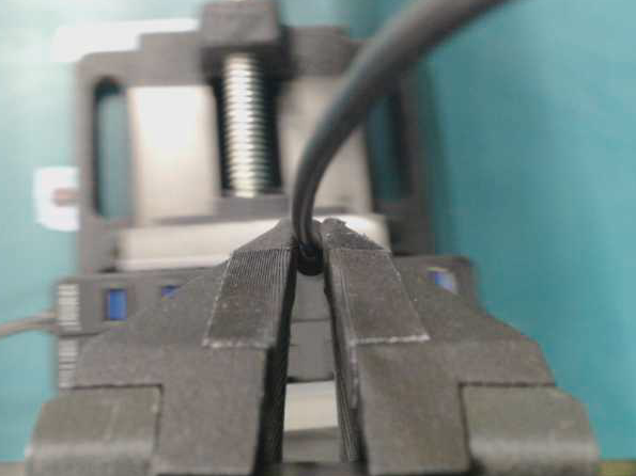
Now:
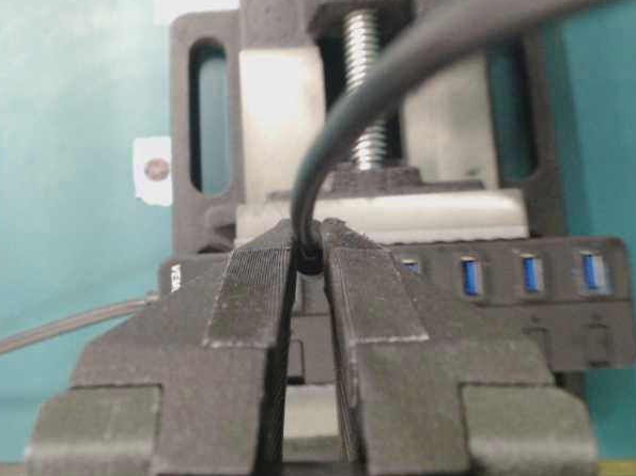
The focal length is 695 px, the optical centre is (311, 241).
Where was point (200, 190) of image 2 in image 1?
[102, 216]
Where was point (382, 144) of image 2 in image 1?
[264, 174]
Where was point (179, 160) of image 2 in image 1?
[79, 188]
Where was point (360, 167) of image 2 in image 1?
[244, 194]
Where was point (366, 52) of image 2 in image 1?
[249, 93]
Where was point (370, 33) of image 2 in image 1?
[252, 75]
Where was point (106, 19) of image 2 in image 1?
[12, 57]
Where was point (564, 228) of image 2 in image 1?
[434, 248]
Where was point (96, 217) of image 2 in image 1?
[0, 242]
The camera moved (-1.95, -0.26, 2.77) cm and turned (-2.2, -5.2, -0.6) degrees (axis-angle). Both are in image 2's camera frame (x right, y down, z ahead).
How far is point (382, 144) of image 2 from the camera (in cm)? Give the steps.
In image 1: (264, 174)
Lens distortion: small
With the camera's turn undone = (264, 174) rotated by (2.2, 5.2, 0.6) degrees = (328, 147)
Disparity in x = 328 - 382 = -54 px
Pixels from centre = 328 - 311 = 17 px
Depth = (focal length * move right - pixels from centre * move ahead) / disparity = (695 * (-1.95) - 17 * 2.77) / (-54) = (-1355.25 - 47.09) / (-54) = -1402.34 / (-54) = 26.0 cm
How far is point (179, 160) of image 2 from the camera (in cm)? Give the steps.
In image 1: (79, 188)
Lens distortion: small
With the camera's turn undone = (79, 188) rotated by (2.2, 5.2, 0.6) degrees = (147, 161)
Disparity in x = 147 - 179 = -32 px
Pixels from centre = 147 - 311 = -164 px
Depth = (focal length * move right - pixels from centre * move ahead) / disparity = (695 * (-1.95) - (-164) * 2.77) / (-32) = (-1355.25 - (-454.28)) / (-32) = -900.97 / (-32) = 28.2 cm
